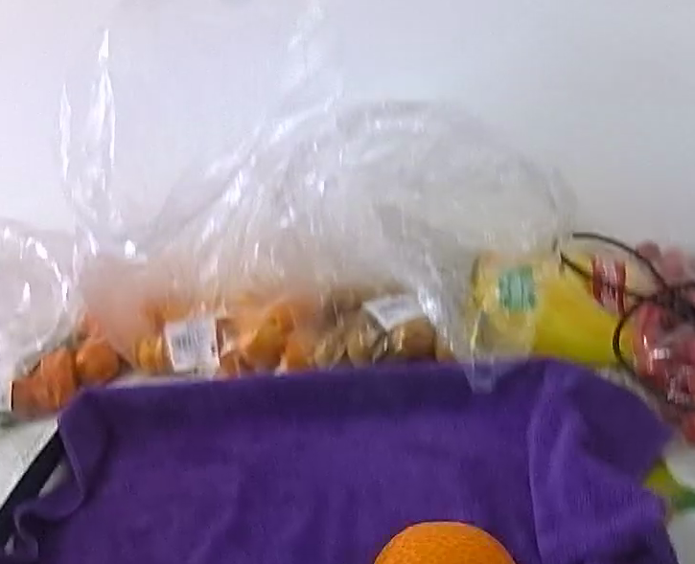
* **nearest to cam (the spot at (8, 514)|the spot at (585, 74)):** the spot at (8, 514)
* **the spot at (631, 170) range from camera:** 44.2 centimeters
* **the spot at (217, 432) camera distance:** 36.9 centimeters
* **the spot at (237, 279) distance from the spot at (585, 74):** 30.3 centimeters
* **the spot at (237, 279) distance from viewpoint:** 40.6 centimeters
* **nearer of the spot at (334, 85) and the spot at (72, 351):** the spot at (334, 85)
